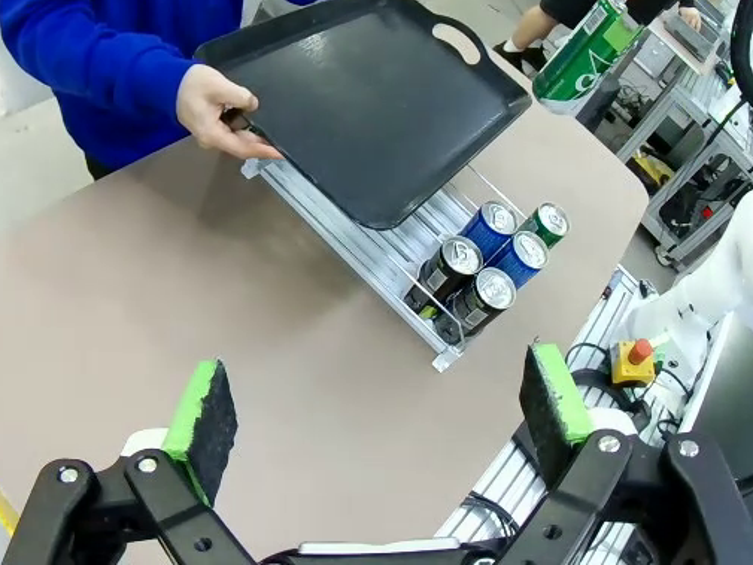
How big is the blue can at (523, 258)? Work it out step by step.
Physical span ≈ 5.2 cm
Edges: (506, 243), (539, 272)
Span in the image = sqrt((539 - 506)^2 + (272 - 243)^2) = 44 px
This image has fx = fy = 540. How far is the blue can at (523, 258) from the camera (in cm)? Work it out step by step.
Distance = focal length * physical span / span in the image = 540 * 5.2 / 44 = 63.8 cm
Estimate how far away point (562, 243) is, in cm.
85.4
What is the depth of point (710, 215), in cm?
210.6
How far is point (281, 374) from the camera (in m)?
0.589
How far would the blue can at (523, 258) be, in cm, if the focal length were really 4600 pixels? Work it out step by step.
Distance = focal length * physical span / span in the image = 4600 * 5.2 / 44 = 543.6 cm
